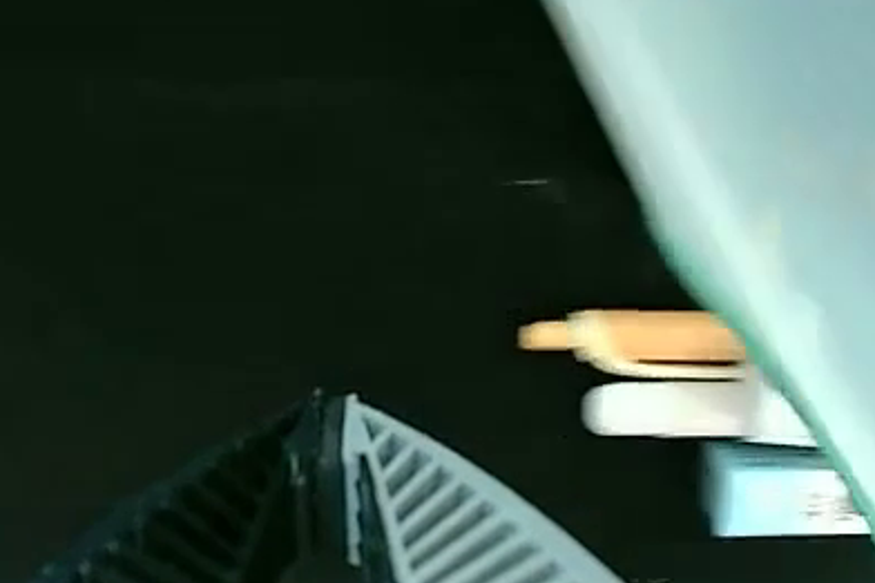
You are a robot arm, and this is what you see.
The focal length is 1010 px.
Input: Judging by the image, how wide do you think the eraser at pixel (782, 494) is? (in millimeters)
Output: 21
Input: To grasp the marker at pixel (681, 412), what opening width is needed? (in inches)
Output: 0.5
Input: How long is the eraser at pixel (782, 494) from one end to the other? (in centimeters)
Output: 3.2
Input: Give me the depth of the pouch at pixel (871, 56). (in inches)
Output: 8.1
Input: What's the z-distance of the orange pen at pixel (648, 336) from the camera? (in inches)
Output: 8.6
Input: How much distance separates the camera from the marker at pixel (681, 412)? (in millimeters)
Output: 223
